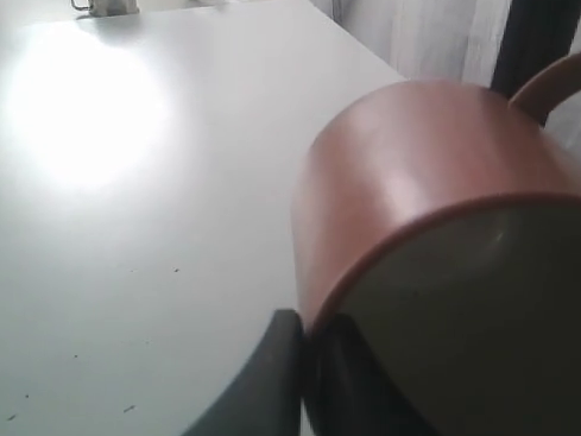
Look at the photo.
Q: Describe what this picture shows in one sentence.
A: A pink mug is seen up close, tipped on its side above a pale, shiny surface, with dark gripper tips at its rim.
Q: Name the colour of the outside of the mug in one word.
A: Pink
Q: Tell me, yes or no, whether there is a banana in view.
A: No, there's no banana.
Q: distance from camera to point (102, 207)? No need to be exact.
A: The distance from the camera to point (102, 207) is 58 centimetres.
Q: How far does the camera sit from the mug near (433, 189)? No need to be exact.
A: From the lens, the mug near (433, 189) is about 10 centimetres away.
